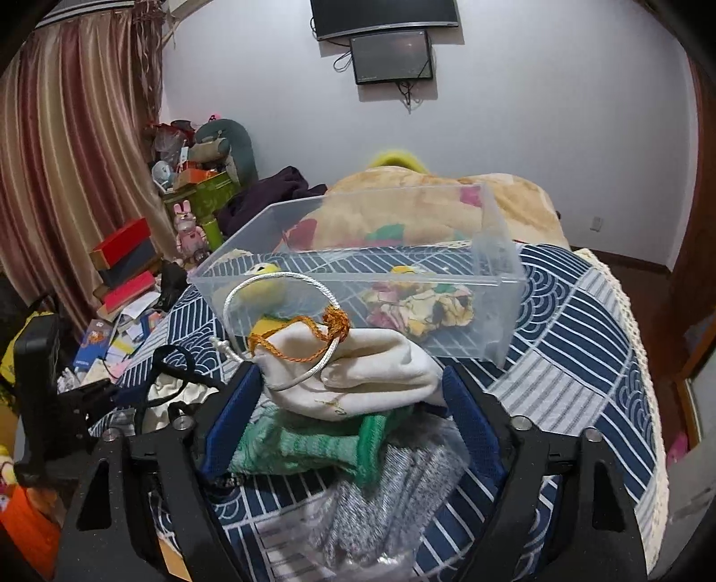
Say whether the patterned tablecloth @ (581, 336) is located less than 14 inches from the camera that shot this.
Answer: Yes
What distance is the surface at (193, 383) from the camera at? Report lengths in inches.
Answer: 7.9 inches
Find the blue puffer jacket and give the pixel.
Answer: Not in view
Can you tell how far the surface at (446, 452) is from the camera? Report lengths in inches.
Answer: 4.7 inches
